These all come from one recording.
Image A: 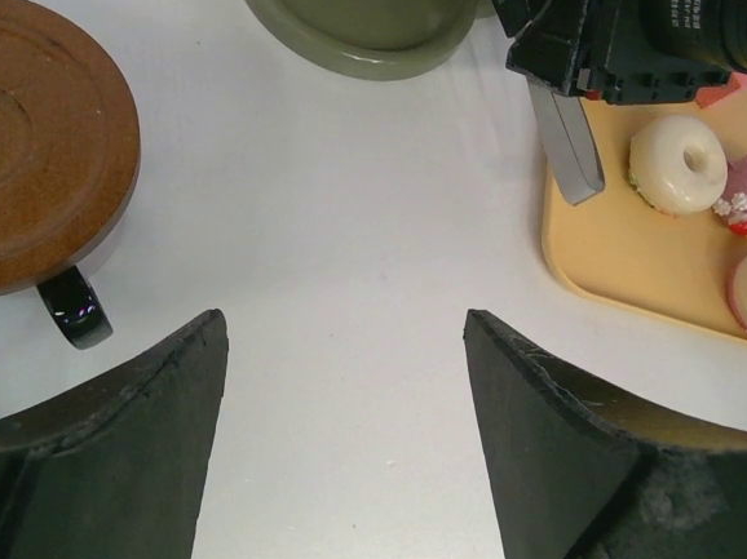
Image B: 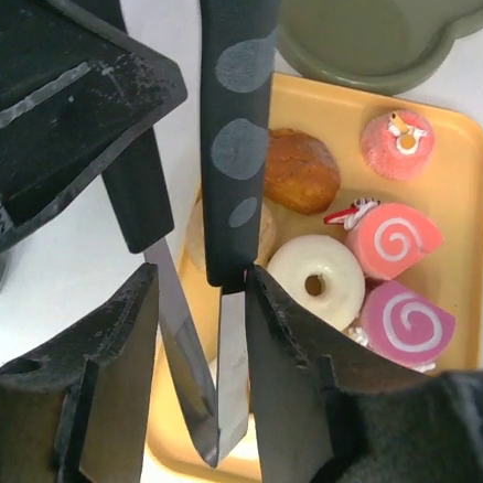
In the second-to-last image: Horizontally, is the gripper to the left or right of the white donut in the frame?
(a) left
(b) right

a

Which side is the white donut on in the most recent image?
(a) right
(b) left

a

